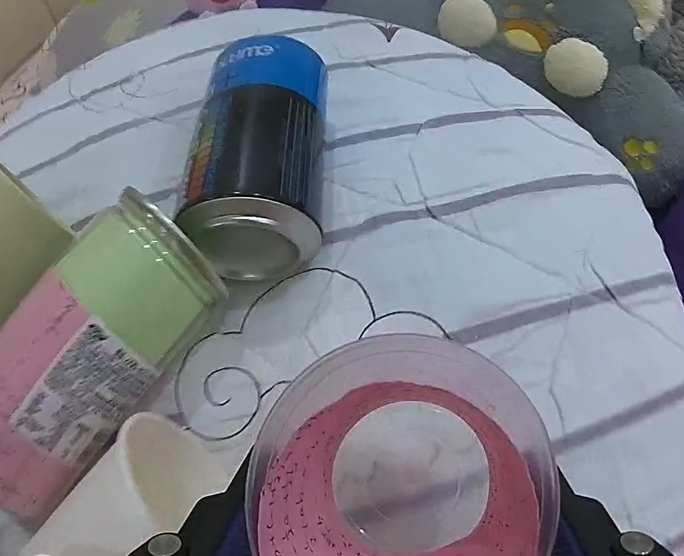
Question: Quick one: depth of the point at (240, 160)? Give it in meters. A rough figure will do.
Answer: 0.19 meters

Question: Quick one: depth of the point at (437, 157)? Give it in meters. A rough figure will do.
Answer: 0.25 meters

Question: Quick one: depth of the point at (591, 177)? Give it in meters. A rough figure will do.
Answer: 0.25 meters

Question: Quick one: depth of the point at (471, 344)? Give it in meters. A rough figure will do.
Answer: 0.20 meters

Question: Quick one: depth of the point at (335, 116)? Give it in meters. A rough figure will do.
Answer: 0.27 meters

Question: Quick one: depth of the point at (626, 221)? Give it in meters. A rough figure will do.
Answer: 0.23 meters

